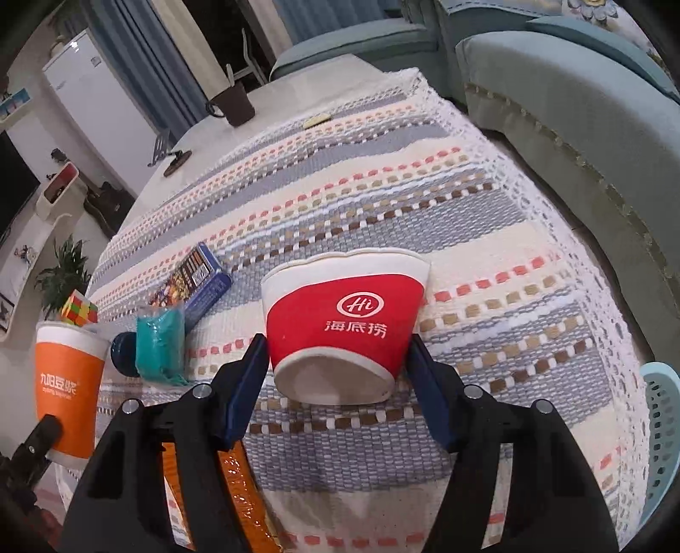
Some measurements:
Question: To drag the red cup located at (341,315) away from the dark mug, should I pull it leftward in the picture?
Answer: no

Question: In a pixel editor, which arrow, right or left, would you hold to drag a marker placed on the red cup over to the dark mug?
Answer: left

